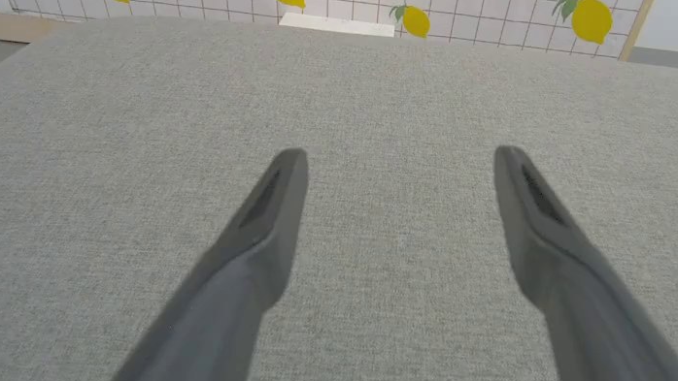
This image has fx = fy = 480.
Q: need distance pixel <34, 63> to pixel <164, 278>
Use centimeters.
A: ~26.9 centimeters
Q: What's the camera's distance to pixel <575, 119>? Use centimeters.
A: ~31.3 centimeters
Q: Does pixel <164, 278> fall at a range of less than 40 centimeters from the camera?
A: yes
